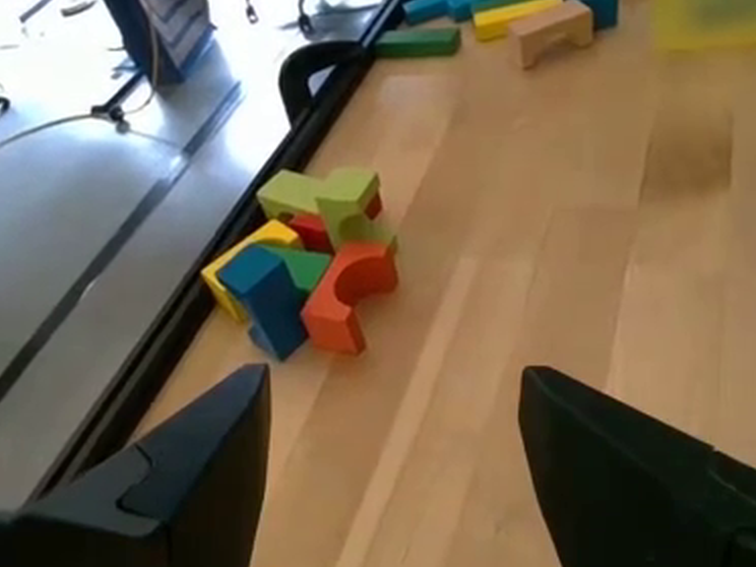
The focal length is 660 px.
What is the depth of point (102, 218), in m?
2.285
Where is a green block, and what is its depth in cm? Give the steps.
Position in the image: (419, 43)
Edge pixels: (374, 45), (459, 41)
Size in the image = √((459 − 374)² + (45 − 41)²) = 85 px
Real size ≈ 7.9 cm
Depth = focal length × real size ÷ size in the image = 660 × 7.9 ÷ 85 = 61.3 cm
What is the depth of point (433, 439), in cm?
32.1
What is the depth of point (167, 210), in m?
2.209
